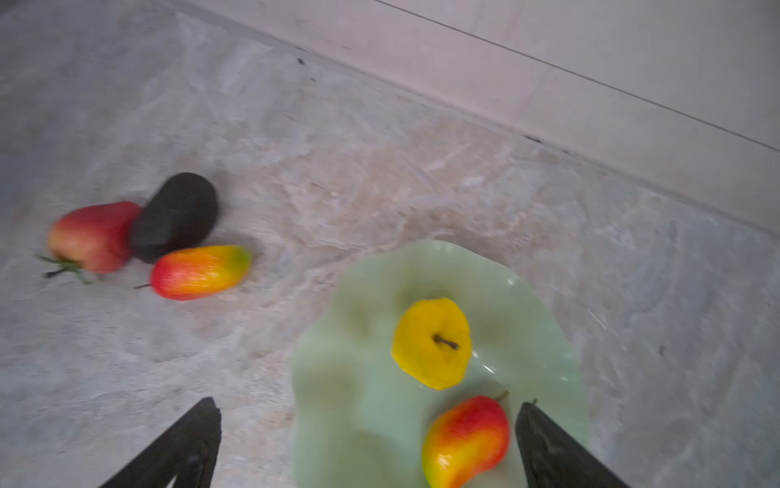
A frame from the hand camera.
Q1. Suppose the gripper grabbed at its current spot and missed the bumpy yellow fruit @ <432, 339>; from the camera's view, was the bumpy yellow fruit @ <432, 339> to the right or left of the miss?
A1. Right

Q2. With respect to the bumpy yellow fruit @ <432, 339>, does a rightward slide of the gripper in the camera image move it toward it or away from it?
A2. Toward it

